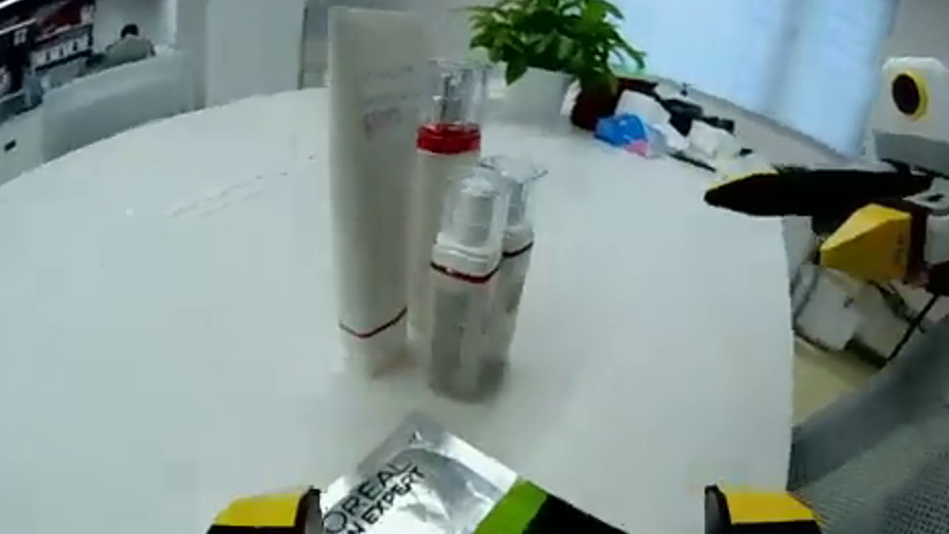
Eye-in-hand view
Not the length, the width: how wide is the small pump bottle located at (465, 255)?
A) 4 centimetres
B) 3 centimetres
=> B
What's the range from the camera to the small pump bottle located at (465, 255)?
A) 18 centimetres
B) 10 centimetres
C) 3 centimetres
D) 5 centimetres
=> A
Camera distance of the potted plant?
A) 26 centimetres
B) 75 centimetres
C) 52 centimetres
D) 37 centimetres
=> B
